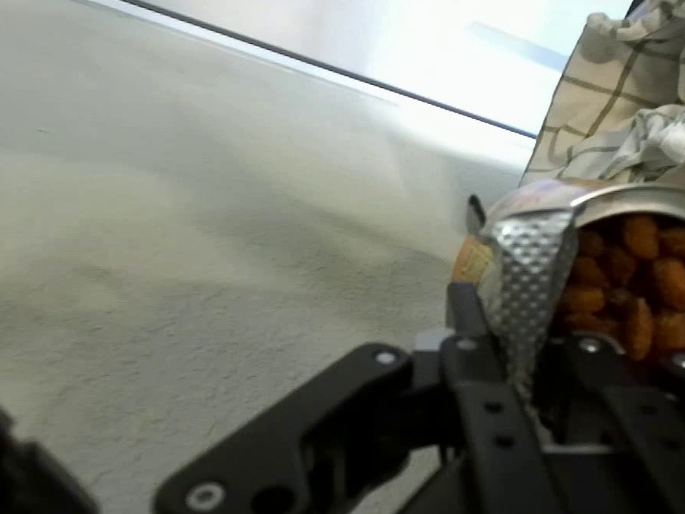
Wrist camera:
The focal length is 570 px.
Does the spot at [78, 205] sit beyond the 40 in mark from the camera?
nope
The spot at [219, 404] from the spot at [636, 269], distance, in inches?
That's roughly 7.3 in.
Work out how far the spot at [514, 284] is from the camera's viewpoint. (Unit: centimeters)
Somewhere near 14.0 cm.
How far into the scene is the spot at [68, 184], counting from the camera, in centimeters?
It's roughly 39.0 cm from the lens.
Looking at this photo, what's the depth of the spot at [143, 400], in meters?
Somewhere near 0.254 m.
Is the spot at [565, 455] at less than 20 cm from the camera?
yep
